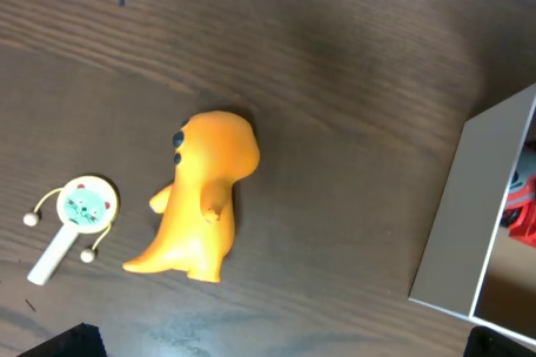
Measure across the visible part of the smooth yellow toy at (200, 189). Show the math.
True span ≈ 12.9 cm
Edge pixels: (173, 268), (228, 113)
Span in pixels = sqrt((228 - 173)^2 + (268 - 113)^2) = 164 px
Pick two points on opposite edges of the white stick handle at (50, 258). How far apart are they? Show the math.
True span ≈ 5.4 cm
Edge pixels: (34, 282), (71, 228)
Span in pixels = sqrt((71 - 34)^2 + (282 - 228)^2) = 65 px
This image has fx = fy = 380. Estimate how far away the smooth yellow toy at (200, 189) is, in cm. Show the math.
Depth = focal length * true span / span in pixels = 380 * 12.9 / 164 = 29.9 cm
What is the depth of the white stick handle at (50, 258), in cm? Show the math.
Depth = focal length * true span / span in pixels = 380 * 5.4 / 65 = 31.6 cm
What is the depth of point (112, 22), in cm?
35.6
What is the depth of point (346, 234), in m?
0.36
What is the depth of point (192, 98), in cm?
35.6
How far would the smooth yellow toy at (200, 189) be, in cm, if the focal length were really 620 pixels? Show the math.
Depth = focal length * true span / span in pixels = 620 * 12.9 / 164 = 48.8 cm
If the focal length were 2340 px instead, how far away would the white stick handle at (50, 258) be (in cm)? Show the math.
Depth = focal length * true span / span in pixels = 2340 * 5.4 / 65 = 194.4 cm
